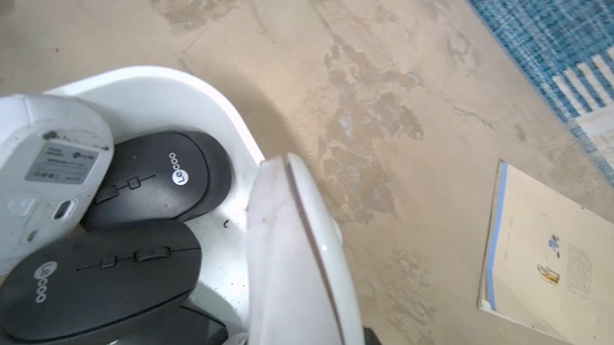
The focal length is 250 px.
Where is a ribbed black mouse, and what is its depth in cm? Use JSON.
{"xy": [100, 282], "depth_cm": 13.0}
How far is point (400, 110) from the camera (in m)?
0.274
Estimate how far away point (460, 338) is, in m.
0.257
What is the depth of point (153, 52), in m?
0.206
